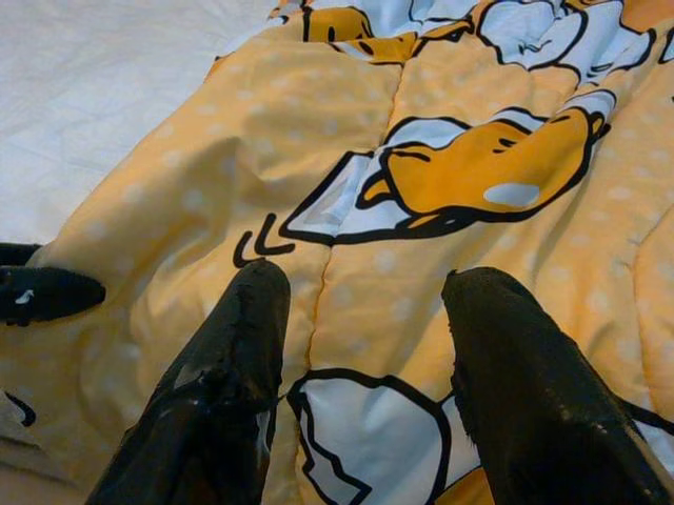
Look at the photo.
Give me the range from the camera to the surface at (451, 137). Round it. approx. 30cm
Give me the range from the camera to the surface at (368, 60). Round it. approx. 36cm
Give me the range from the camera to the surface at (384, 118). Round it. approx. 31cm
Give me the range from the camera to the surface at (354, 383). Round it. approx. 22cm
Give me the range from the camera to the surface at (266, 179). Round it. approx. 25cm
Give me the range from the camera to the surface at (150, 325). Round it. approx. 23cm
